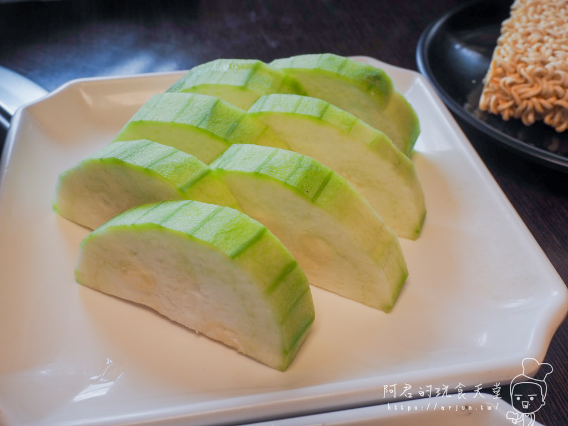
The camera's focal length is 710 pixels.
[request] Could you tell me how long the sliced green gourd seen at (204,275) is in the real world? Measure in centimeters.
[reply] 7.8 cm.
